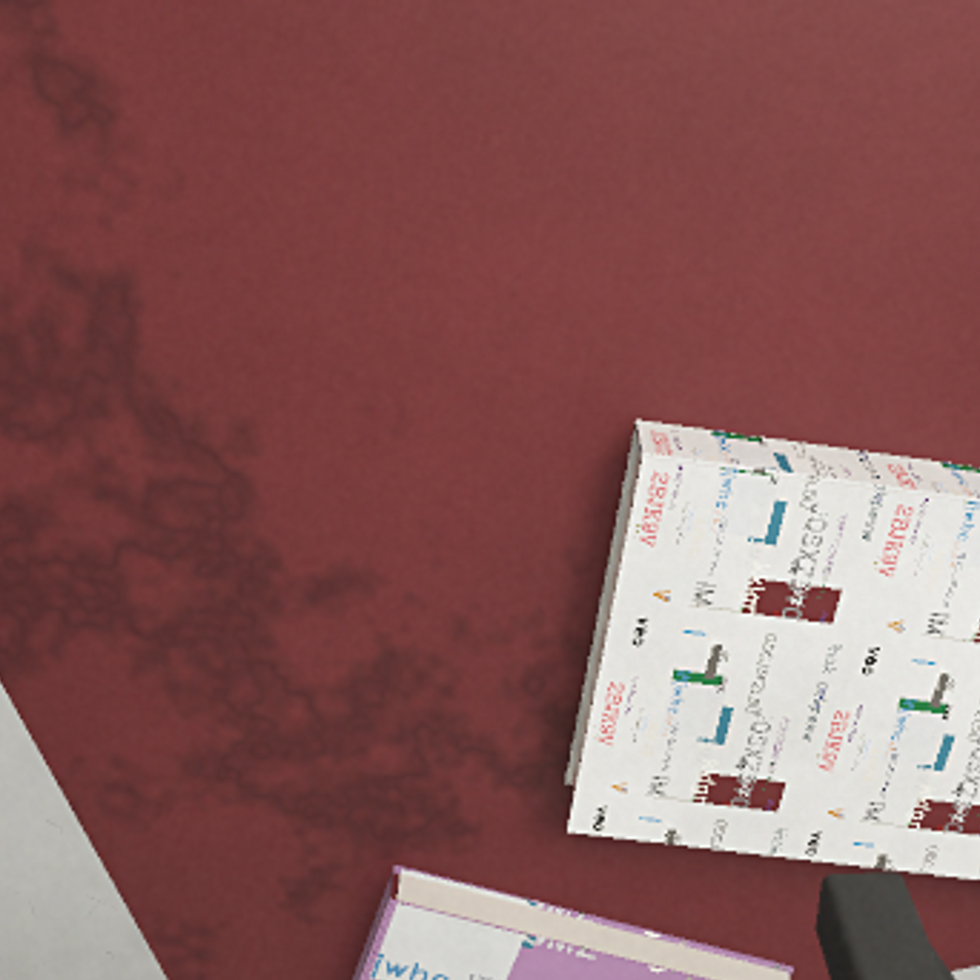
I'm teleoperating. How do I nudge the gripper in its own frame to get to the surface at [660, 1] in millimetres? Roughly is fine. Reply in plain English.
Answer:
Estimate: 53 millimetres to the right, 78 millimetres up and 209 millimetres forward.
Report fingertip-to-book seen at [915, 660] range. [millimetres] Roughly is fine. Tell me briefly.
Answer:
About 240 millimetres straight-line.
Report the depth value at the surface at [786, 812]. [millimetres] Roughly is fine. Tell me briefly.
Answer:
Somewhere near 362 millimetres.
Sideways move to line up with the surface at [786, 812], please. [millimetres] Roughly is fine. Tell me briefly.
Answer:
97 millimetres to the right, roughly.
